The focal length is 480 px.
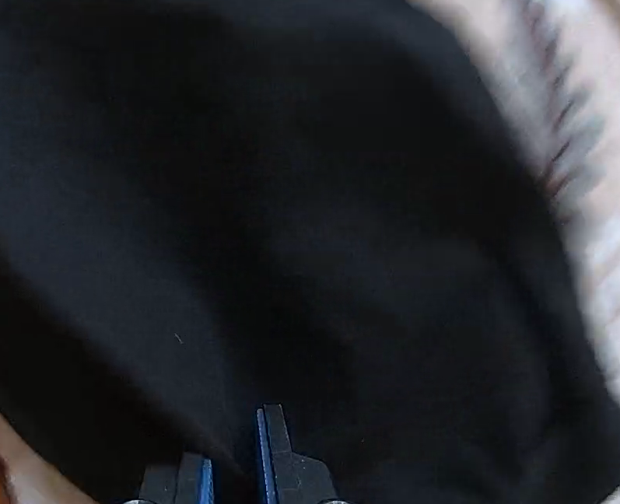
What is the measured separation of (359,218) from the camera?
0.126 m

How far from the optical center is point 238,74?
12.5 cm

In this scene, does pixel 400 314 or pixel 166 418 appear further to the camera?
pixel 400 314

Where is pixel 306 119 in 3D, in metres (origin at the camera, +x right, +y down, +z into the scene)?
(0.000, -0.036, 0.127)

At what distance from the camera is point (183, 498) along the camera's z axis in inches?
2.96

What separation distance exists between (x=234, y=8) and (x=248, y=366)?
101 mm

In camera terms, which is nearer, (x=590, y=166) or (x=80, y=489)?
(x=80, y=489)

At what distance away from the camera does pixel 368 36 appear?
0.435ft

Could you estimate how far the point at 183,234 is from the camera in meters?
0.119

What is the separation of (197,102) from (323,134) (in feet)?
0.116

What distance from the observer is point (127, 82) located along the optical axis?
0.125 m

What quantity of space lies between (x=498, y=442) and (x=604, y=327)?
2.70 inches

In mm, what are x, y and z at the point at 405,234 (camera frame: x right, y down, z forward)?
(26, -5, 128)

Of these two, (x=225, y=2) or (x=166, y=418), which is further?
(x=225, y=2)

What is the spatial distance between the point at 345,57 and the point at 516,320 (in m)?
0.090

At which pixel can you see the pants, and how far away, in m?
(156,152), 0.122 m

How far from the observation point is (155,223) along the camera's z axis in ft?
0.388

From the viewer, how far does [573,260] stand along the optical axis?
0.507 feet
